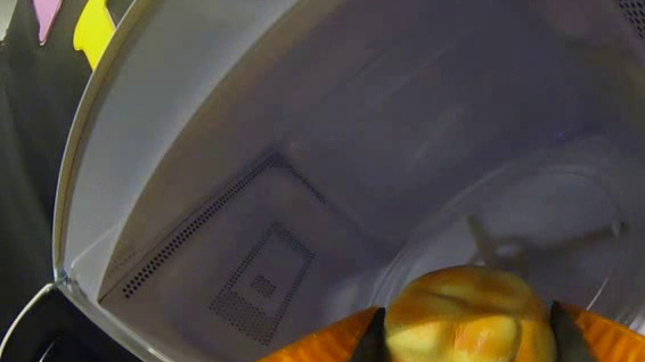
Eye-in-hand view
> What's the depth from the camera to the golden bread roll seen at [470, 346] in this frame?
The golden bread roll seen at [470, 346] sits about 100 mm away.
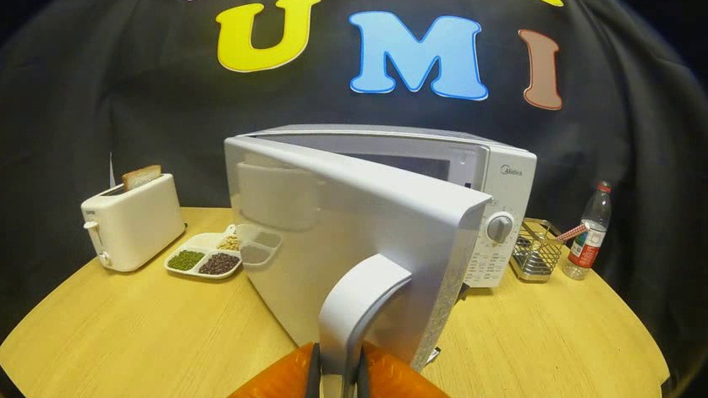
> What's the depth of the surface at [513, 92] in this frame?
The surface at [513, 92] sits about 604 mm away.
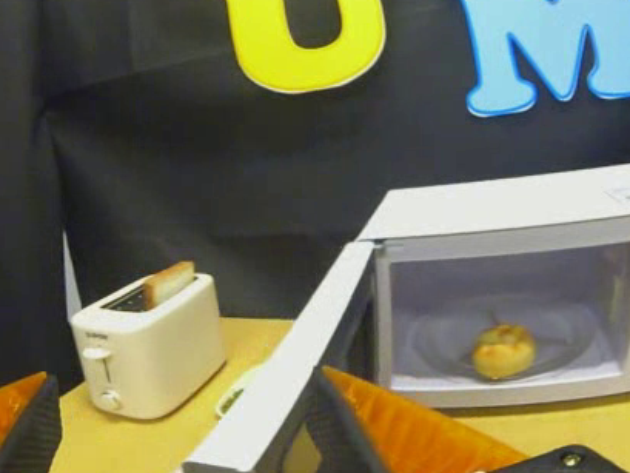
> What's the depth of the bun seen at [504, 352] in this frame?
The bun seen at [504, 352] sits about 504 mm away.
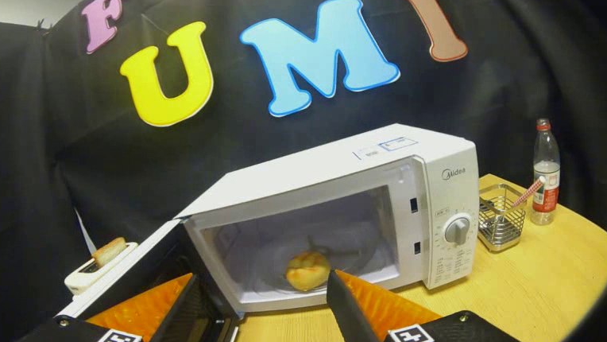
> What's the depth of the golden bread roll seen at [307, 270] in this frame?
The golden bread roll seen at [307, 270] sits about 370 mm away.
